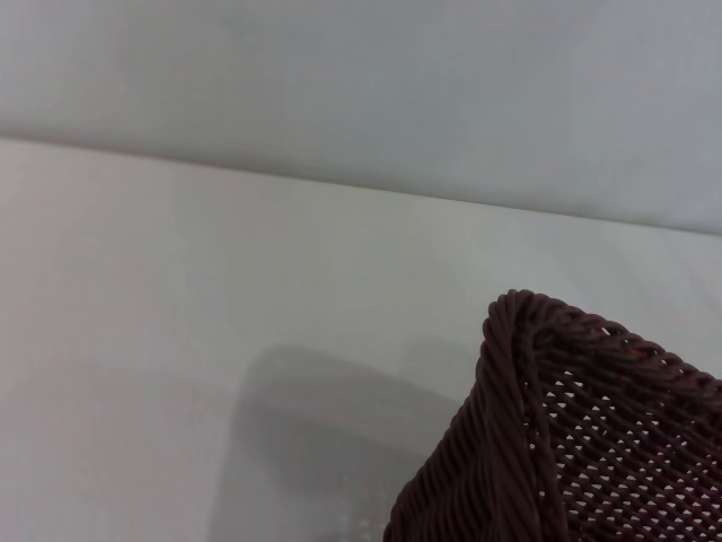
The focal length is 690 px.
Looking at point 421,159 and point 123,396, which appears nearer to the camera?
point 123,396

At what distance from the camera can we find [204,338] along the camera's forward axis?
0.346 metres

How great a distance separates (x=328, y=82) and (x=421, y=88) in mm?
63

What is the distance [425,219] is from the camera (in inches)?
20.02

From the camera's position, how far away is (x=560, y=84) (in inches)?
18.74

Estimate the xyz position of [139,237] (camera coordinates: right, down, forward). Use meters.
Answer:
(-0.112, -0.019, 0.360)

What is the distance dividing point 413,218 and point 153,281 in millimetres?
215

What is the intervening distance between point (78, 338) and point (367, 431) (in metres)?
0.153

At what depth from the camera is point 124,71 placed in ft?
1.262

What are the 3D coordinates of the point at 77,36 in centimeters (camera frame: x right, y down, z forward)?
(-14.4, -12.4, 36.2)

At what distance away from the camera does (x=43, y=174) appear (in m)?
0.351

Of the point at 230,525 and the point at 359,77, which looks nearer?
the point at 230,525

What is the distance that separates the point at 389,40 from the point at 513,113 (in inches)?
4.95

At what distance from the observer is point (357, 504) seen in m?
0.337

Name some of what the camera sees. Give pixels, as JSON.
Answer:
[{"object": "basket", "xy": [586, 429]}]

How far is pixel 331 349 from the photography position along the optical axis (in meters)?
0.386

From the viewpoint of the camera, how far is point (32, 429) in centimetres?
27.7
